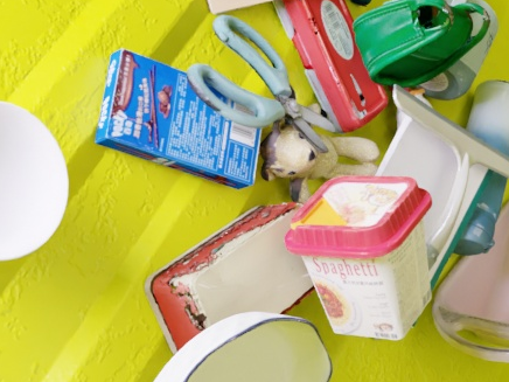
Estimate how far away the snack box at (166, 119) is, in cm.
97.1
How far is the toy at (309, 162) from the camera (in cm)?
107.6
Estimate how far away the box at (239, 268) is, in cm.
97.1
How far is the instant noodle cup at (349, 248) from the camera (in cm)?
98.3
